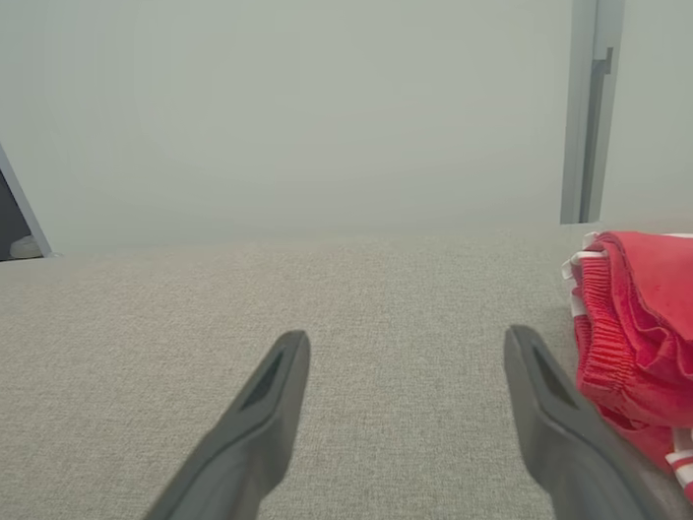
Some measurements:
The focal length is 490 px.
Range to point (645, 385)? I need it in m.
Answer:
Maybe 0.199 metres.
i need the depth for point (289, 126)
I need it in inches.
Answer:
I'd estimate 32.0 inches.
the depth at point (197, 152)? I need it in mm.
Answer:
Depth: 853 millimetres.
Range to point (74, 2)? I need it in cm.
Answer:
Close to 75.5 centimetres.
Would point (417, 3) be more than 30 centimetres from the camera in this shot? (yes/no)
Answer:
yes
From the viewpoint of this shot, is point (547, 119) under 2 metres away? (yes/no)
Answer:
yes
